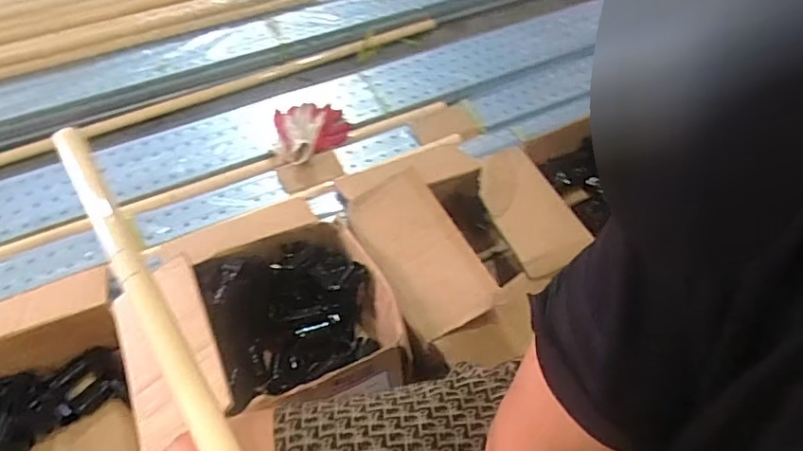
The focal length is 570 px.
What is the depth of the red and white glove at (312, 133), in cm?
124.0
